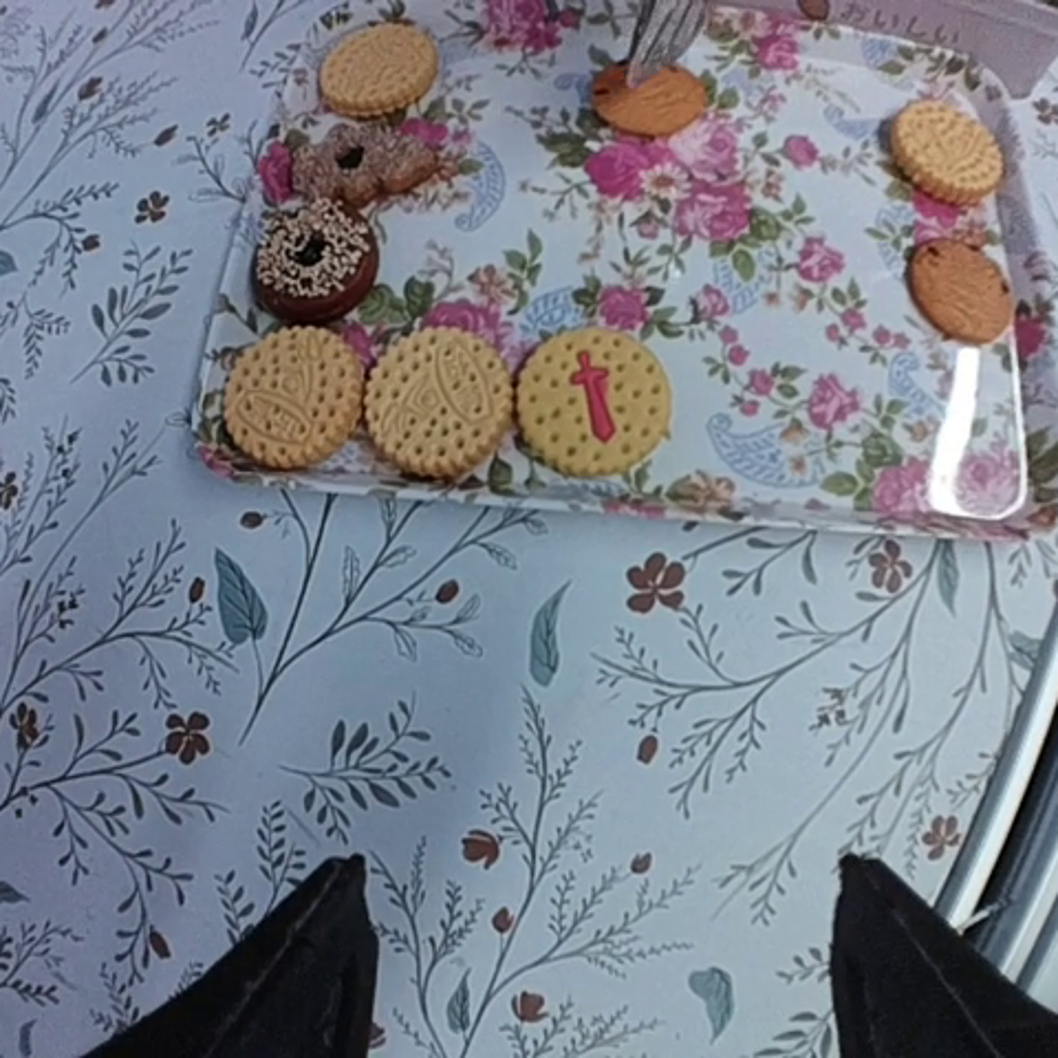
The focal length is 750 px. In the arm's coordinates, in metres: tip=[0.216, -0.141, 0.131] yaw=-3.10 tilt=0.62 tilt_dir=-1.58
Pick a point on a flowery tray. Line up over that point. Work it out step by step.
Flowery tray: pixel (746, 241)
Where the gripper would land: (589, 764)
Gap right in the image ≈ 0.054 m
Gap up in the image ≈ 0.174 m
Image right, in the arm's axes = (cos(yaw), sin(yaw)) = (cos(-3.10), sin(-3.10)) = (-0.999, -0.042)
Image up, in the arm's axes = (-sin(yaw), cos(yaw)) = (0.042, -0.999)
Move = gap right × image right + gap up × image up = 0.054 × (-0.999, -0.042) + 0.174 × (0.042, -0.999) = (-0.047, -0.176) m
New position = tip + move = (0.216, -0.141) + (-0.047, -0.176) = (0.169, -0.317) m
Length of the move = √((-0.047)² + (-0.176)²) = 0.182 m
Lined up to begin with (within 0.02 m)? 0.182 ≥ 0.02, so no
